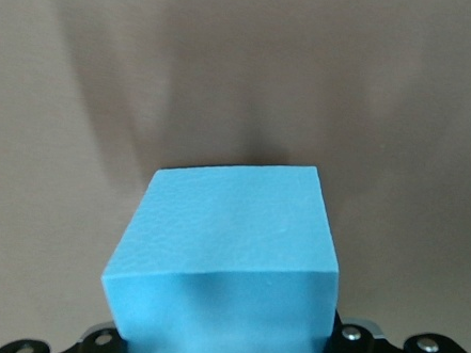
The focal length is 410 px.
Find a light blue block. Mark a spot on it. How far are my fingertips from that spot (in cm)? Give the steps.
Where the fingertips would meet: pixel (239, 295), depth ≈ 16.4 cm
Light blue block: pixel (219, 277), depth ≈ 9.8 cm
Forward = object depth − fingertip depth = 9.8 − 16.4 = -6.6 cm
Right of the fingertips ≈ 0.0 cm
Down from the fingertips ≈ -2.8 cm
Distance = √(forward² + right² + down²) = √((-6.6)² + 0.0² + (-2.8)²) = 7.2 cm
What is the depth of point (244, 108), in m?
0.149
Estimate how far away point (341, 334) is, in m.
0.114
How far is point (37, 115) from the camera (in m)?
0.148
